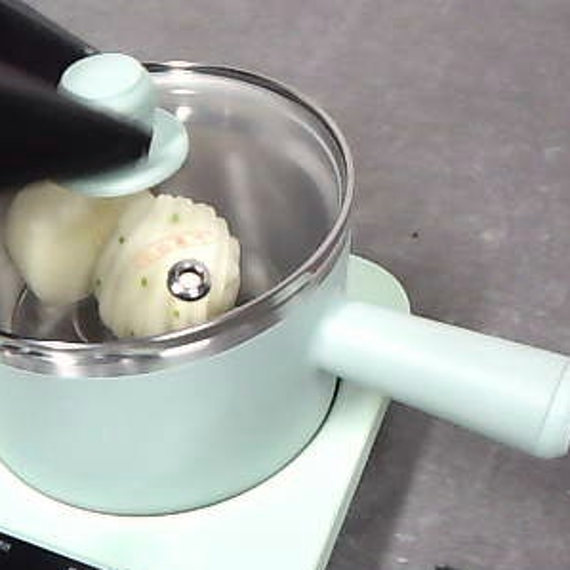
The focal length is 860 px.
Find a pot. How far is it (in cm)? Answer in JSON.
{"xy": [176, 420], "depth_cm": 28.0}
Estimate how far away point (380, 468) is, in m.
0.390
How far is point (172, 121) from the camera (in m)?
0.289
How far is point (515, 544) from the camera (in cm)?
35.7
